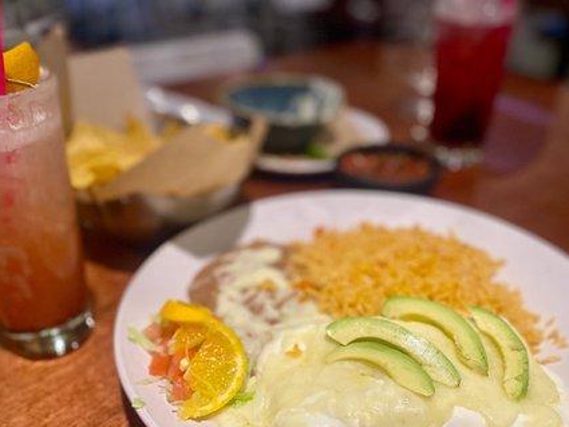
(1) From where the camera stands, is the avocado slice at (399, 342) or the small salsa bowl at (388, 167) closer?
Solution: The avocado slice.
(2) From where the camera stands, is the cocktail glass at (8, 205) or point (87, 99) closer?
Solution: The cocktail glass at (8, 205).
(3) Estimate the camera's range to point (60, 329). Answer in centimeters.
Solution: 52 cm.
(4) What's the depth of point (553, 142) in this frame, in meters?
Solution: 0.79 m.
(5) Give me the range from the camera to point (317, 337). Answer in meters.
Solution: 0.47 m.
